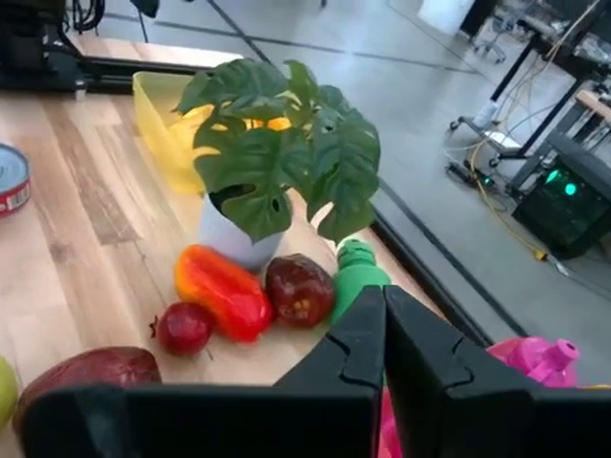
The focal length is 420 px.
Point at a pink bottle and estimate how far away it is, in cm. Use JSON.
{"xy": [541, 358], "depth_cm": 29.0}
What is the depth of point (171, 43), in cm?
279.1
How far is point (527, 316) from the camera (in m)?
2.136
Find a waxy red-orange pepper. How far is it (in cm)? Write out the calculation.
Pixel: (217, 285)
Edges: (179, 257), (266, 327)
Apparent span = sqrt((266 - 179)^2 + (327 - 257)^2) = 112 px
Physical span ≈ 10.9 cm
Distance from the camera = focal length * physical span / apparent span = 420 * 10.9 / 112 = 40.9 cm
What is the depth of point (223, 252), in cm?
43.4
